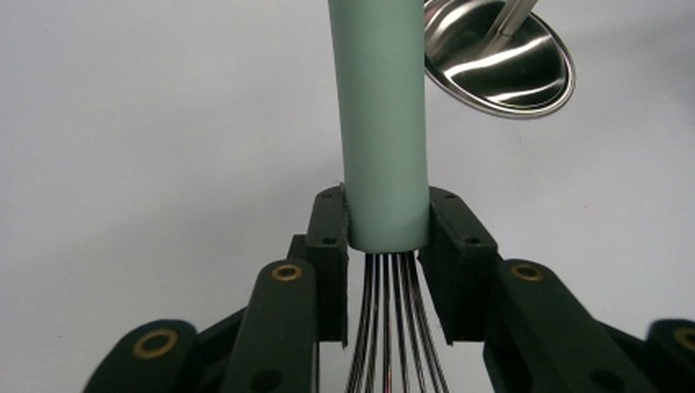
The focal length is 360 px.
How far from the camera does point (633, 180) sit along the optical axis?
259mm

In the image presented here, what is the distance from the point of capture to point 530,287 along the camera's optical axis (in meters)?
0.07

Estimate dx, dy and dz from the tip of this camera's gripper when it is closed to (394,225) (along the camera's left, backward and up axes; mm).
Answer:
(-2, 27, 1)

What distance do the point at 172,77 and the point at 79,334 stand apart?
0.15m

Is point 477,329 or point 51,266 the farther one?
point 51,266

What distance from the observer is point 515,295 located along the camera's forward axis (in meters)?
0.06

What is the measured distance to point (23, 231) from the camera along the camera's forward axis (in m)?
0.17

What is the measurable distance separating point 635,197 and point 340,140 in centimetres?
21.5

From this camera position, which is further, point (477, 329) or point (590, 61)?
point (590, 61)

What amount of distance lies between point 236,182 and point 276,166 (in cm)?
2.5

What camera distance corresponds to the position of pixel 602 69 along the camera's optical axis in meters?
0.31

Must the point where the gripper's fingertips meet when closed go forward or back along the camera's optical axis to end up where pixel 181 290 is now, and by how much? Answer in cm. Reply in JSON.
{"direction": "forward", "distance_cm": 6.1}

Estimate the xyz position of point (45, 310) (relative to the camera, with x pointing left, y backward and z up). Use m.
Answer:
(0.138, -0.160, -0.052)

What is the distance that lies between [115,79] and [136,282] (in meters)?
0.13

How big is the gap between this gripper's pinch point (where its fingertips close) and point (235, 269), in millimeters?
101

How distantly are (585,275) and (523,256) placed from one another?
0.04 metres

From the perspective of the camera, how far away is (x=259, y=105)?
0.755ft

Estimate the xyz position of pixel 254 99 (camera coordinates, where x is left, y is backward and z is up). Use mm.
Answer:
(60, -231, 64)

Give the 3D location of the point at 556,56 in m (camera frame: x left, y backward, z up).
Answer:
(-0.175, -0.297, 0.118)

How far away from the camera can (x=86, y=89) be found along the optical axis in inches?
8.38

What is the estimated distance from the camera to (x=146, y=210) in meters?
0.19

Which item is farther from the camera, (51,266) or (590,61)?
(590,61)

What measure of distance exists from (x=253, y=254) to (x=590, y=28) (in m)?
0.37

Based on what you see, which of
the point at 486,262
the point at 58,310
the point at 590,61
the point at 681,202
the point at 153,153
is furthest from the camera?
the point at 590,61

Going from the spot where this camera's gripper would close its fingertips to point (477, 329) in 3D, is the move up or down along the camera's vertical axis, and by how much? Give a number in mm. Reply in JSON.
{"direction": "down", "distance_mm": 22}

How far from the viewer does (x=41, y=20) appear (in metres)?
0.23

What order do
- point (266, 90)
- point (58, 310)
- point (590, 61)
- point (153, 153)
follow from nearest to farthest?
point (58, 310)
point (153, 153)
point (266, 90)
point (590, 61)
